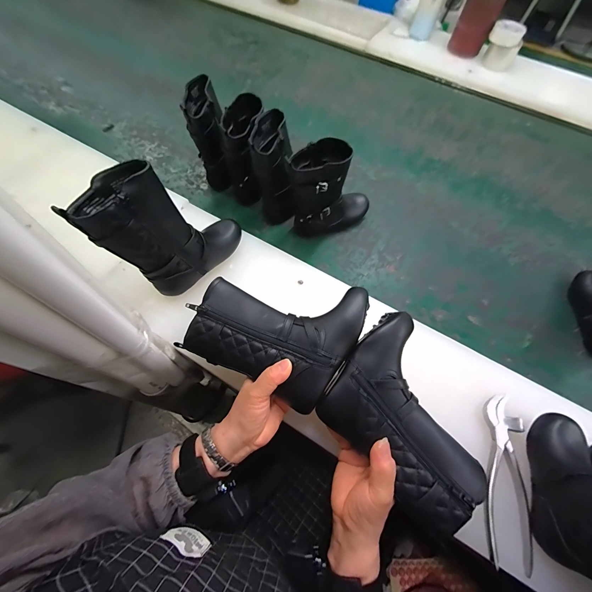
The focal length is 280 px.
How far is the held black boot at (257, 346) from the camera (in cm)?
36.2
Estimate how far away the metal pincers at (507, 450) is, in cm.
35.5
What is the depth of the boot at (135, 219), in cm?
39.3
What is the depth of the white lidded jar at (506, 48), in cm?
85.5
